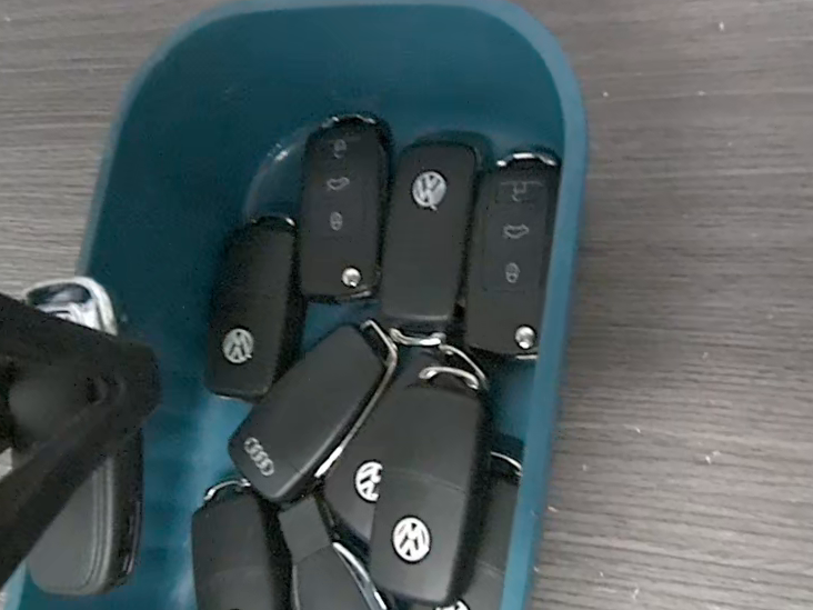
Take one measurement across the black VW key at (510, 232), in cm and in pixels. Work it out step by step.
Actual size ≈ 6.4 cm
Opposite edges: (497, 354), (519, 157)
Size in pixels = √((519 − 497)² + (354 − 157)²) = 198 px
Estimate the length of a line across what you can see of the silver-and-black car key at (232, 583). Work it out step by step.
Actual size ≈ 3.5 cm
Opposite edges: (195, 586), (289, 579)
Size in pixels = √((289 − 195)² + (586 − 579)²) = 94 px
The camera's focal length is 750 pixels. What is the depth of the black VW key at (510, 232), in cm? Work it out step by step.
Distance from the camera = focal length × actual size / size in pixels = 750 × 6.4 / 198 = 24.2 cm
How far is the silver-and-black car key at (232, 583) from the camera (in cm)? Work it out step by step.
Distance from the camera = focal length × actual size / size in pixels = 750 × 3.5 / 94 = 27.9 cm
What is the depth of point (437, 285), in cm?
25.7
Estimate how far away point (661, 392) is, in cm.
25.1
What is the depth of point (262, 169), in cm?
29.6
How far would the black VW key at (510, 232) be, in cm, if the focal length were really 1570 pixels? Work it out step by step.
Distance from the camera = focal length × actual size / size in pixels = 1570 × 6.4 / 198 = 50.7 cm
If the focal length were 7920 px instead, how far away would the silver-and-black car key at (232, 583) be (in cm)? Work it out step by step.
Distance from the camera = focal length × actual size / size in pixels = 7920 × 3.5 / 94 = 294.9 cm
